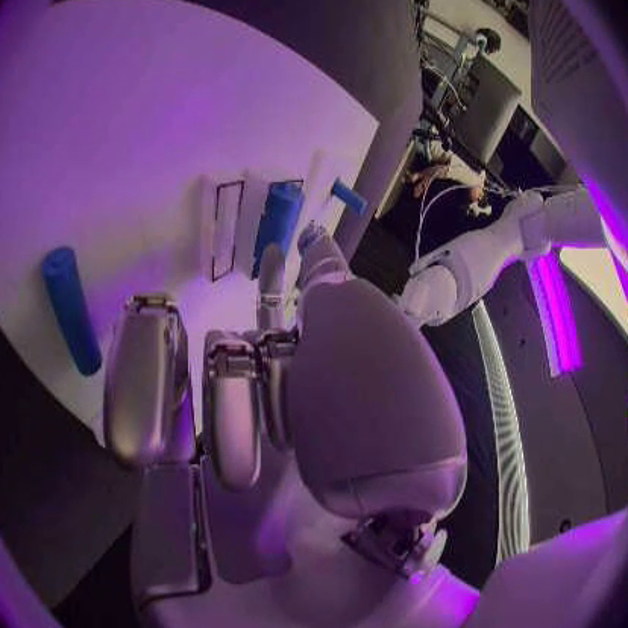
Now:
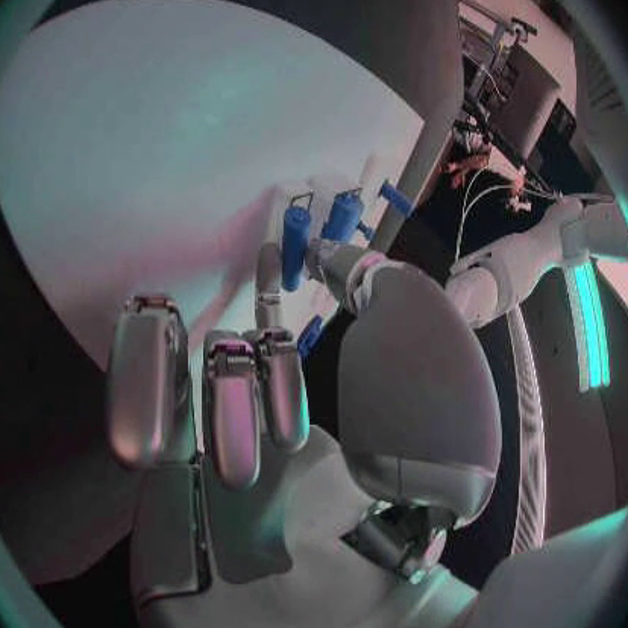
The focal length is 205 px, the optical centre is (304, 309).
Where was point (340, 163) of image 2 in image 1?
[282, 156]
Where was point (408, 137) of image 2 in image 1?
[363, 138]
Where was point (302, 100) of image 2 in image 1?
[232, 87]
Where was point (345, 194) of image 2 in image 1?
[283, 185]
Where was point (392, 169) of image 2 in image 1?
[345, 169]
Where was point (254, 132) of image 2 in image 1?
[178, 119]
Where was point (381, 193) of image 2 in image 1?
[333, 192]
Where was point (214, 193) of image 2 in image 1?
[138, 182]
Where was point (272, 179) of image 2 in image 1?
[202, 169]
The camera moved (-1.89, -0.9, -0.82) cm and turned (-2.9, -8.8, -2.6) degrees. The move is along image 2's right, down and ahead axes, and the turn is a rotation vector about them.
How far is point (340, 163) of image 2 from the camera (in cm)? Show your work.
In image 1: (282, 156)
Lens distortion: too large to triangulate
Depth by eye ~ 13.8 cm
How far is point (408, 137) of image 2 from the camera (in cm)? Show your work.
In image 1: (363, 138)
Lens distortion: too large to triangulate
Depth by eye ~ 21.3 cm
